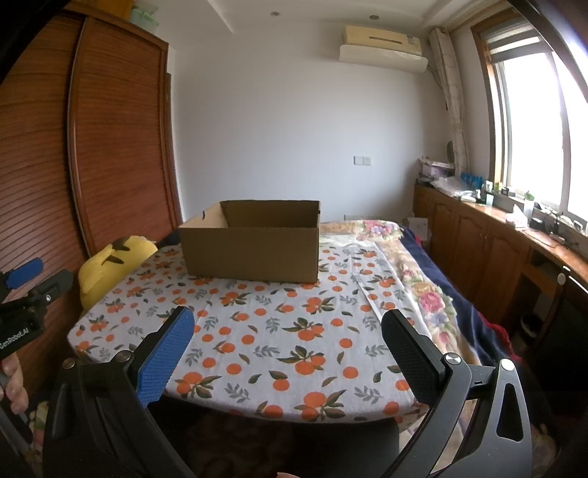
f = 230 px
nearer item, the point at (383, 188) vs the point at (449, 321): The point at (449, 321).
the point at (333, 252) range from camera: 0.60 metres.
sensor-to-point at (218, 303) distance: 0.41 metres.
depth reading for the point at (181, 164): 2.19 metres.
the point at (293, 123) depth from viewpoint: 1.96 metres.
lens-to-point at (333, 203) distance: 2.24 metres.
